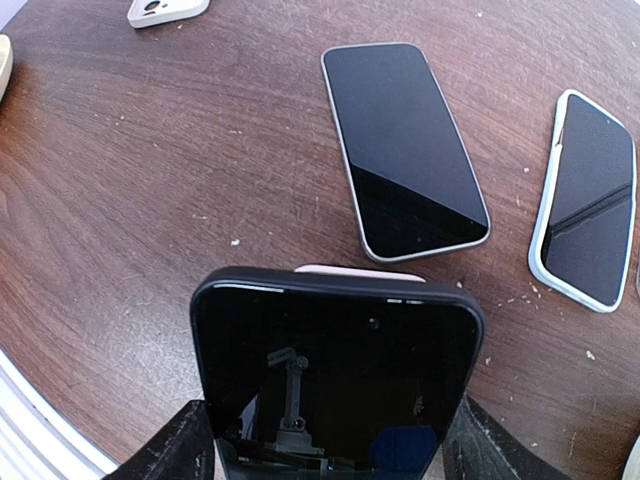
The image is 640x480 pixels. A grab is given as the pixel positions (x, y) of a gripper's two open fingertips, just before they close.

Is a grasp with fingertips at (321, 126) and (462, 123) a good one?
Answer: Yes

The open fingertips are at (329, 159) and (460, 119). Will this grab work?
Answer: Yes

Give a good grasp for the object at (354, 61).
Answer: [[323, 145], [466, 128]]

